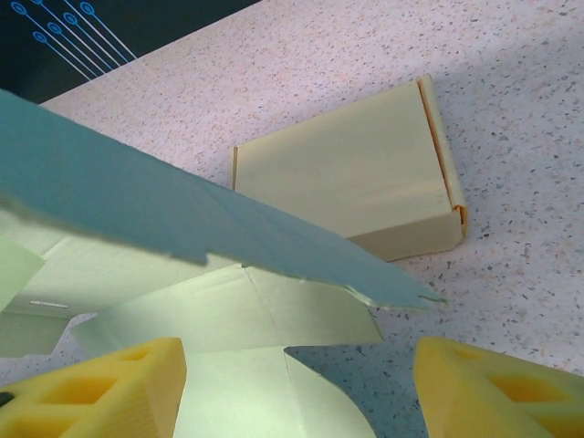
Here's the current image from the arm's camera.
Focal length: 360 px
Prompt: Depth of pixel column 391, row 19 from the viewer?
Response: Pixel column 391, row 19 sits 32.5 cm from the camera.

Prompt: Given pixel column 304, row 187 and pixel column 401, row 57, return the one farther from the camera.
Response: Given pixel column 304, row 187 and pixel column 401, row 57, the farther one from the lens is pixel column 401, row 57.

Prompt: In this picture, how far from the camera is pixel column 424, row 380?
Response: The distance between the camera and pixel column 424, row 380 comes out to 8.7 cm.

